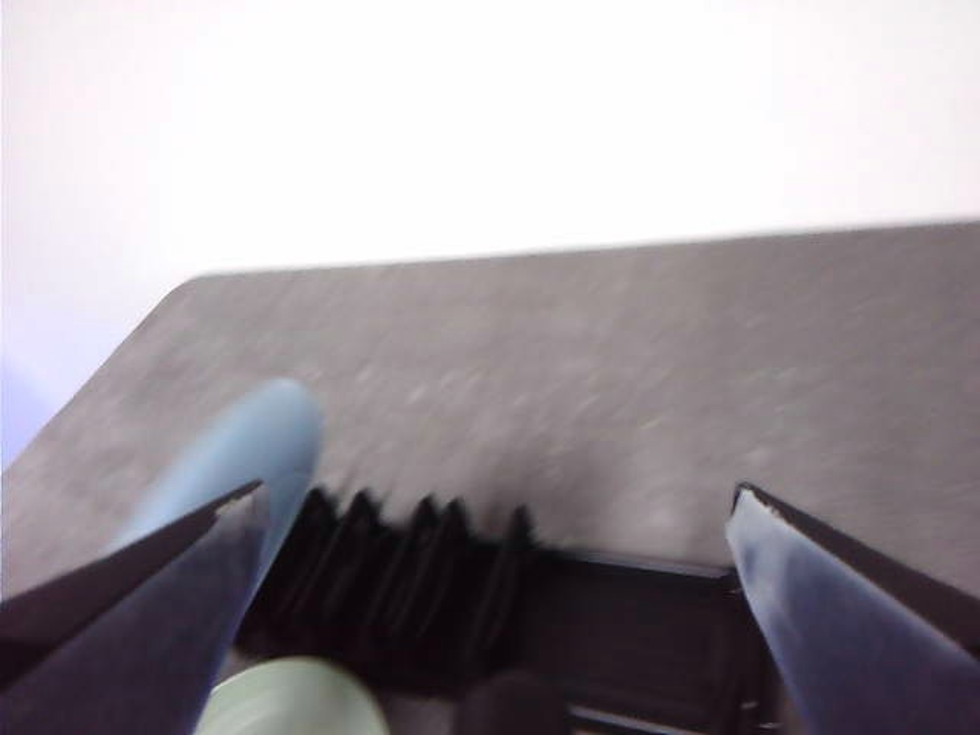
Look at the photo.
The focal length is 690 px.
With depth held fixed, what translation aligns the gripper with the rack @ <460, 582> (inches)? Just the number. Positive means right and up. [-1.2, -10.3]
Does the end effector need a leftward or rightward shift to align with the blue plate @ <244, 444>? left
what's the forward distance to the rack @ <460, 582> from the fingertips along the gripper's pointing direction
(Unit: inches) Just the number. 11.8
